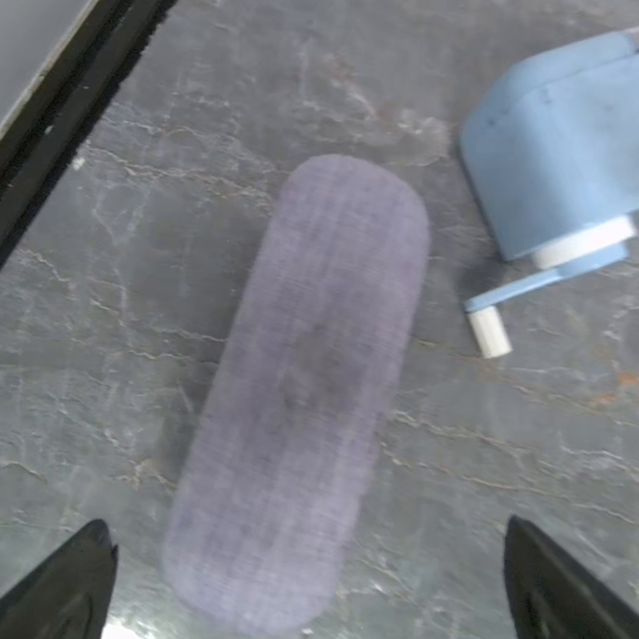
> If I nudge the sharpener horizontally to decrease its separation from the gripper, does it move right or left?
left
> Is the strip of image to the left of the sharpener narrower than the strip to its right?
no
